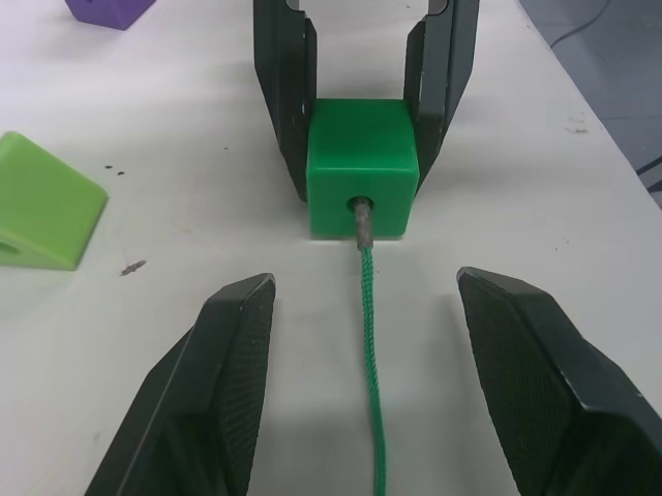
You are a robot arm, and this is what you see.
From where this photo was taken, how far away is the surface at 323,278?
116 mm.
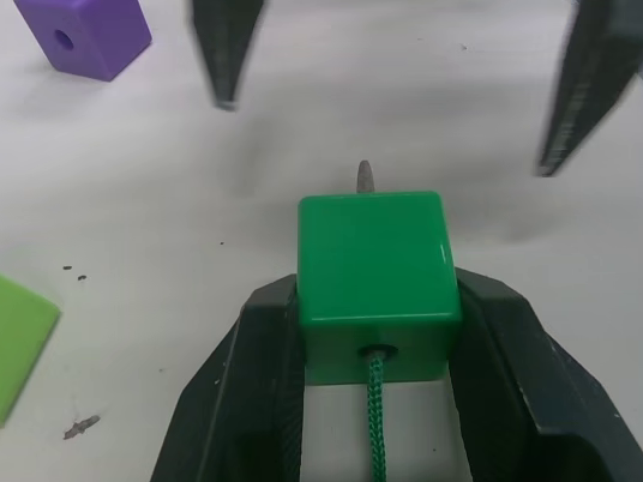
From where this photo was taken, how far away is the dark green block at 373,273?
81 mm.
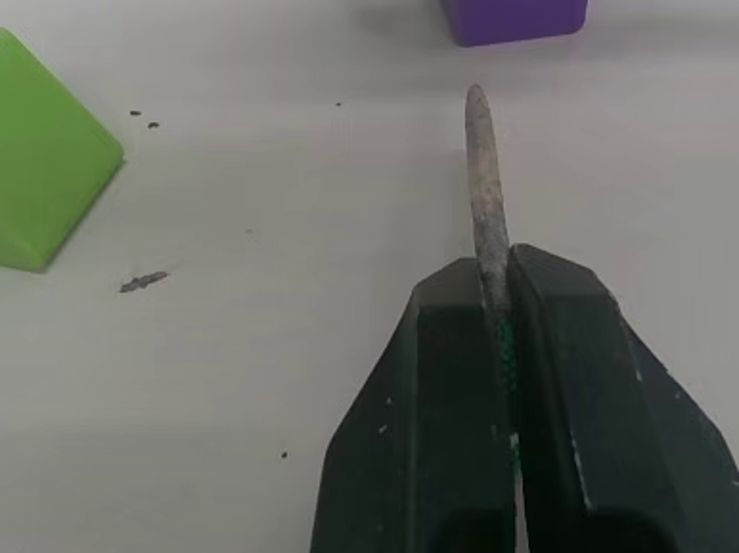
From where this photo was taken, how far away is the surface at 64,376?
117 mm.
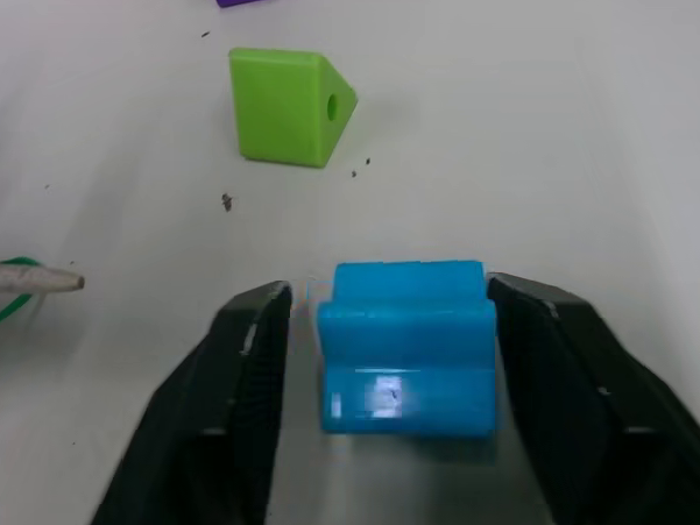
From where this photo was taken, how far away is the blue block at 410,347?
84 mm.
